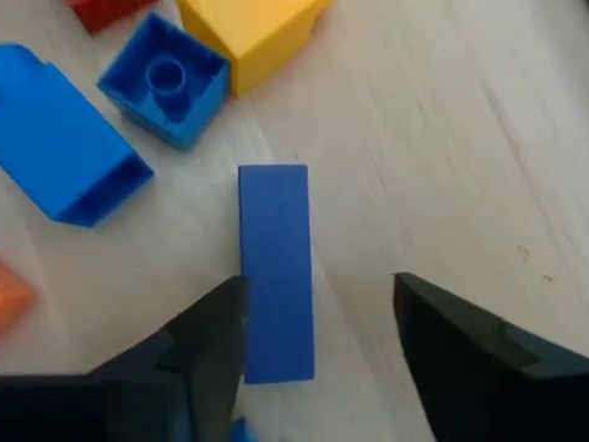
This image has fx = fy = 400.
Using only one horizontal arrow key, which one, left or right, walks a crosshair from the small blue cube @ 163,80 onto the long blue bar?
right

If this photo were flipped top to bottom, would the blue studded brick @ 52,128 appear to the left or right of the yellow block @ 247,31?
left

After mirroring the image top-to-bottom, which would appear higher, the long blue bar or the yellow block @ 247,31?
the long blue bar

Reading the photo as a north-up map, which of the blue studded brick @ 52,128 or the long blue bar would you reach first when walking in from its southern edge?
the long blue bar

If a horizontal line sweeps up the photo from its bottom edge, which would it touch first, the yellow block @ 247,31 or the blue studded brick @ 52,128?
the blue studded brick

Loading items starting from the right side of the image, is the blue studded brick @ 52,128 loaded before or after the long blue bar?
after

